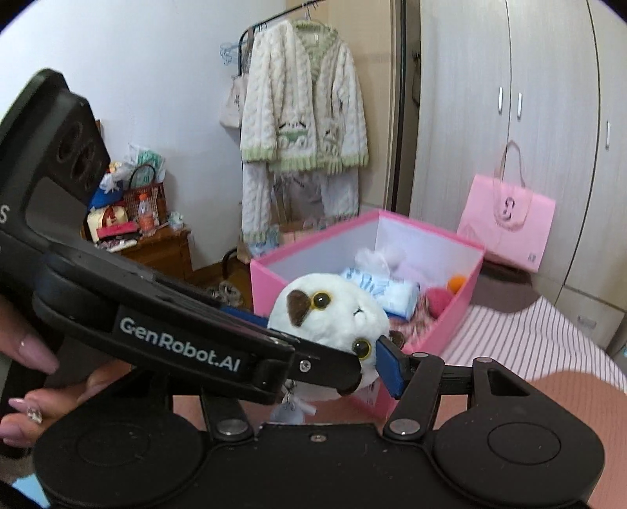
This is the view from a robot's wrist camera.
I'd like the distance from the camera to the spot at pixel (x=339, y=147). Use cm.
Maybe 117.9 cm.
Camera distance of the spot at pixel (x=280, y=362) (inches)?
The spot at pixel (x=280, y=362) sits about 3.2 in away.
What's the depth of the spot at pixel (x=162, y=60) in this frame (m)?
It's 0.984 m away.
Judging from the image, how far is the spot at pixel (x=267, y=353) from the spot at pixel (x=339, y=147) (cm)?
~125.0 cm
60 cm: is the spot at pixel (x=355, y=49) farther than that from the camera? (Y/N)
Y
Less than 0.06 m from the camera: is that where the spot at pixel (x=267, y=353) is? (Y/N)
N
